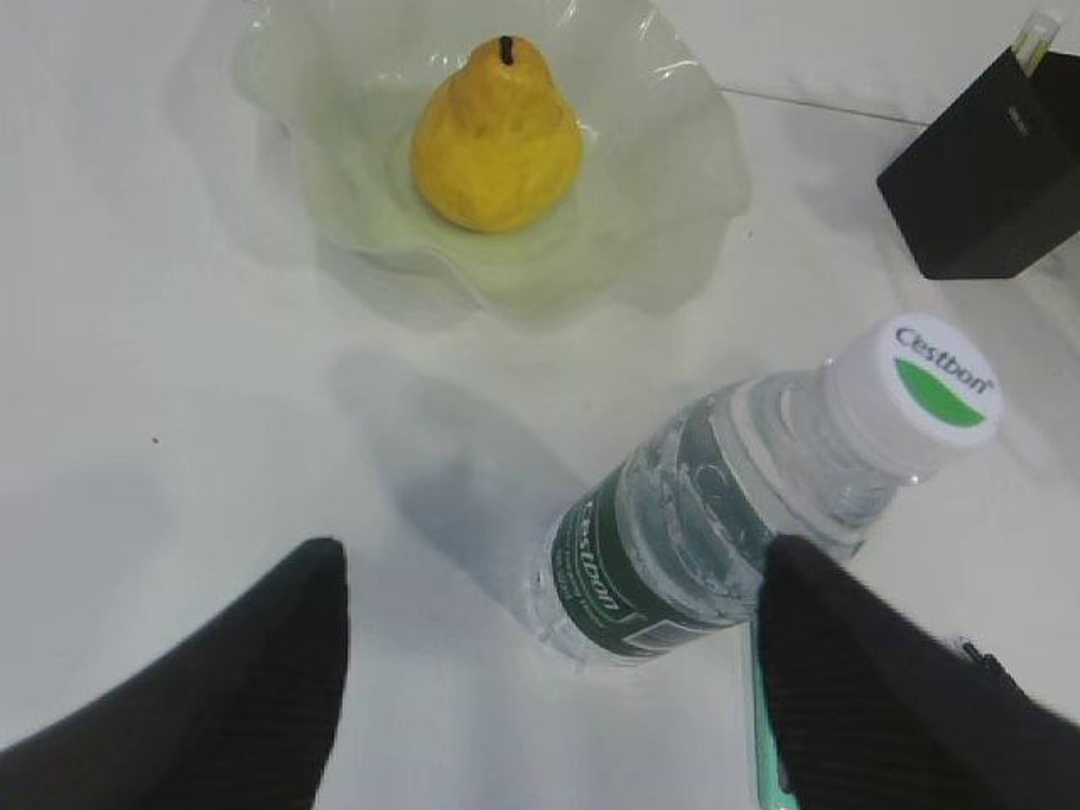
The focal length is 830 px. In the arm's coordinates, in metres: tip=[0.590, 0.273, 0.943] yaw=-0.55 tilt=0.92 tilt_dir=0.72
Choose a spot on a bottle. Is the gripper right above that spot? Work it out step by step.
Bottle: pixel (726, 523)
Going straight down, the gripper lands at: (342, 725)
Gap right in the picture ~ 0.068 m
Gap up in the picture ~ 0.037 m
Picture right, in the arm's axes = (cos(yaw), sin(yaw)) = (cos(-0.55), sin(-0.55)) = (0.853, -0.523)
Picture up, in the arm's axes = (-sin(yaw), cos(yaw)) = (0.523, 0.853)
Move = gap right * picture right + gap up * picture up = 0.068 * (0.853, -0.523) + 0.037 * (0.523, 0.853) = (0.077, -0.004) m
Goal = tip + move = (0.590, 0.273) + (0.077, -0.004) = (0.667, 0.269) m
Length of the move = sqrt(0.077**2 + (-0.004)**2) = 0.077 m
Lined up (within 0.02 m)? 0.077 >= 0.02, so no
